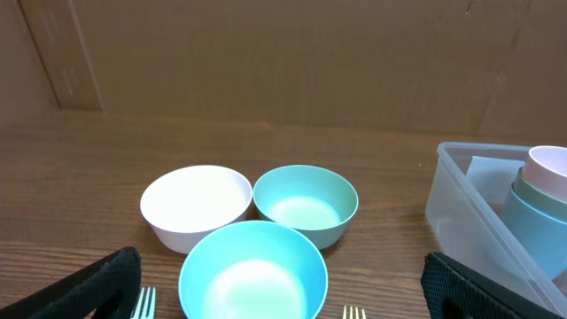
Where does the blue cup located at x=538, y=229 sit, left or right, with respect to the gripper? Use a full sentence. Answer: Relative to my fingers, the blue cup located at x=538, y=229 is on my right.
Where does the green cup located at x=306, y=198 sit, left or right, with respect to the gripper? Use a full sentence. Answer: Relative to my fingers, the green cup located at x=306, y=198 is on my right.
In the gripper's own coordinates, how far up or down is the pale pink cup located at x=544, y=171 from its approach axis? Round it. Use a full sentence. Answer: For the arm to point straight at the pale pink cup located at x=544, y=171, its up/down shift in gripper coordinates is 4 cm down.
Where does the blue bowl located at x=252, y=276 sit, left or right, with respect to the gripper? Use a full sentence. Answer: Relative to my fingers, the blue bowl located at x=252, y=276 is on my left.
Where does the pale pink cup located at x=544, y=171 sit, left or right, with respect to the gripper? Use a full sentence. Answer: Relative to my fingers, the pale pink cup located at x=544, y=171 is on my right.
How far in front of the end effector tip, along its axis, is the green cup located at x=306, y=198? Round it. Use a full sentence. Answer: Looking down the gripper's axis, the fingertips are behind the green cup located at x=306, y=198 by 25 cm.
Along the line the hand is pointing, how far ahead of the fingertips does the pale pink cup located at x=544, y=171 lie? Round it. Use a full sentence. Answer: Along where the gripper points, the separation between its tips and the pale pink cup located at x=544, y=171 is 15 cm.
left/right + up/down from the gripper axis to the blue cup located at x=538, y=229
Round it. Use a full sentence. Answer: The alignment correction needed for the blue cup located at x=538, y=229 in the gripper's own frame is 23 cm right and 10 cm down.
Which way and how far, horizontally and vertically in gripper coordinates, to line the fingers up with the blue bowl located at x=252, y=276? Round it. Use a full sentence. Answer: To center the blue bowl located at x=252, y=276 on the tool axis, the gripper moves 3 cm left and 15 cm down.
